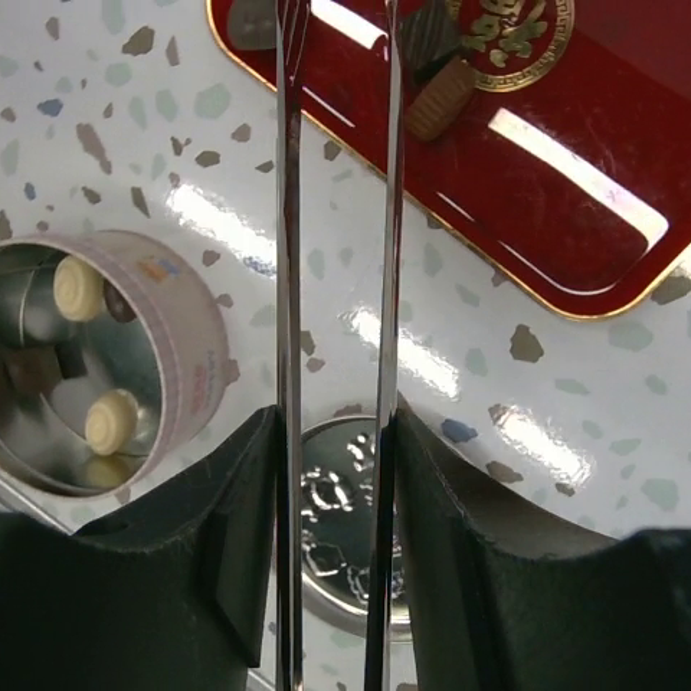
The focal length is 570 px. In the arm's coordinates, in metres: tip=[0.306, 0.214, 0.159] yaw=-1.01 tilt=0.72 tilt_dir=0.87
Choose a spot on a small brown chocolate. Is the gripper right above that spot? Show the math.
Small brown chocolate: pixel (446, 94)
Where the gripper would land: (413, 333)
Offset right in the picture ≈ 0.015 m
Offset up in the picture ≈ 0.107 m
Picture right, in the arm's axes = (cos(yaw), sin(yaw)) = (cos(-1.01), sin(-1.01)) = (0.532, -0.847)
Picture up, in the arm's axes = (-sin(yaw), cos(yaw)) = (0.847, 0.532)
Move = offset right × picture right + offset up × picture up = 0.015 × (0.532, -0.847) + 0.107 × (0.847, 0.532) = (0.099, 0.044) m
New position = tip + move = (0.306, 0.214) + (0.099, 0.044) = (0.405, 0.258) m
Length of the move = √(0.099² + 0.044²) = 0.108 m
Lined up (within 0.02 m)? 0.108 ≥ 0.02, so no
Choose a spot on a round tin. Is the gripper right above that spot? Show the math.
Round tin: pixel (28, 370)
Where the gripper would land: (413, 333)
Offset right in the picture ≈ -0.220 m
Offset up in the picture ≈ -0.027 m
Picture right, in the arm's axes = (cos(yaw), sin(yaw)) = (cos(-1.01), sin(-1.01)) = (0.532, -0.847)
Picture up, in the arm's axes = (-sin(yaw), cos(yaw)) = (0.847, 0.532)
Move = offset right × picture right + offset up × picture up = -0.220 × (0.532, -0.847) + (-0.027) × (0.847, 0.532) = (-0.140, 0.172) m
New position = tip + move = (0.306, 0.214) + (-0.140, 0.172) = (0.166, 0.386) m
Length of the move = √((-0.140)² + 0.172²) = 0.222 m
Lined up (within 0.02 m)? 0.222 ≥ 0.02, so no
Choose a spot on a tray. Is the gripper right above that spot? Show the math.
Tray: pixel (615, 133)
Where the gripper would land: (413, 333)
Offset right in the picture ≈ 0.086 m
Offset up in the picture ≈ 0.092 m
Picture right, in the arm's axes = (cos(yaw), sin(yaw)) = (cos(-1.01), sin(-1.01)) = (0.532, -0.847)
Picture up, in the arm's axes = (-sin(yaw), cos(yaw)) = (0.847, 0.532)
Move = offset right × picture right + offset up × picture up = 0.086 × (0.532, -0.847) + 0.092 × (0.847, 0.532) = (0.124, -0.024) m
New position = tip + move = (0.306, 0.214) + (0.124, -0.024) = (0.430, 0.190) m
Length of the move = √(0.124² + (-0.024)²) = 0.126 m
Lined up (within 0.02 m)? 0.126 ≥ 0.02, so no
